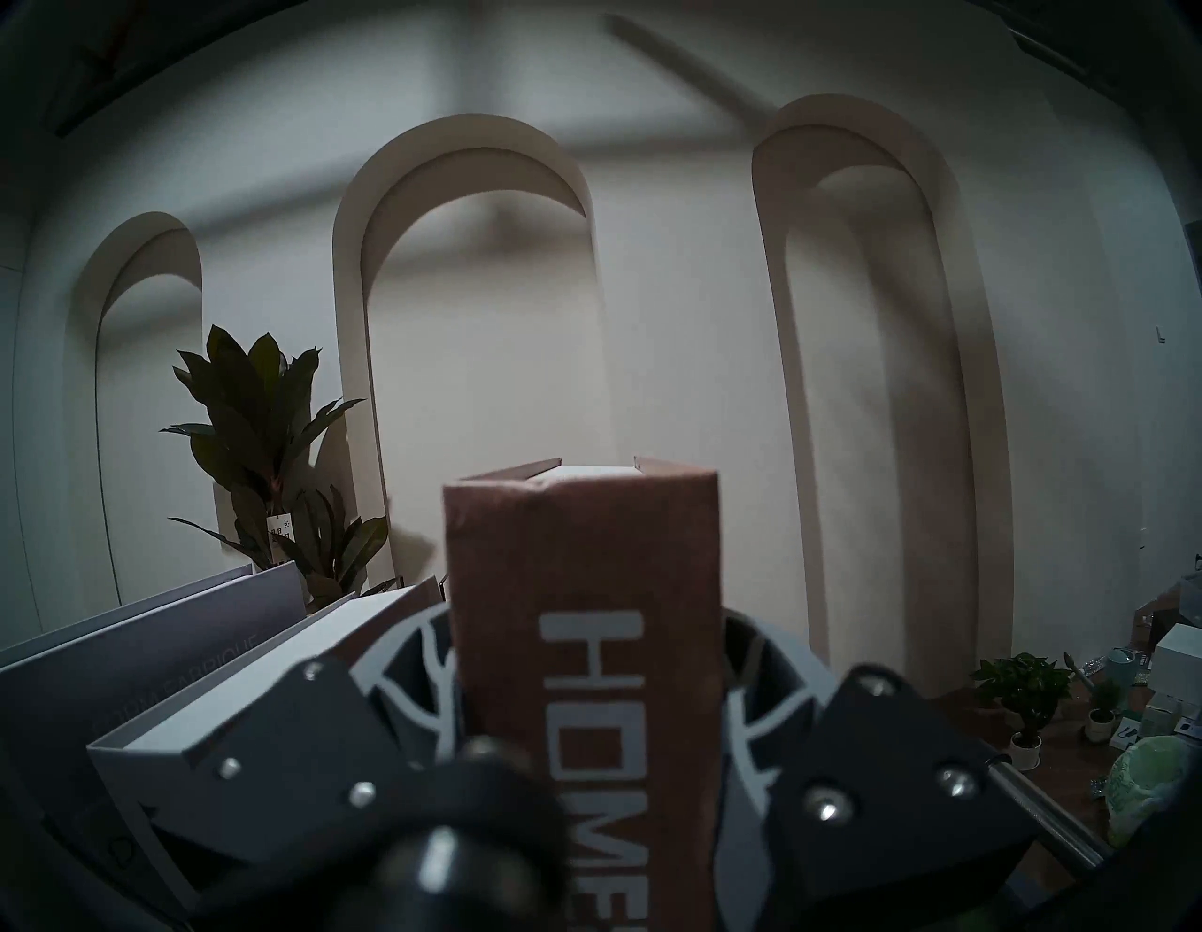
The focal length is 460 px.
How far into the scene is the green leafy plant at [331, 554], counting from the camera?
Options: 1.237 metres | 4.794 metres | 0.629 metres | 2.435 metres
1.237 metres
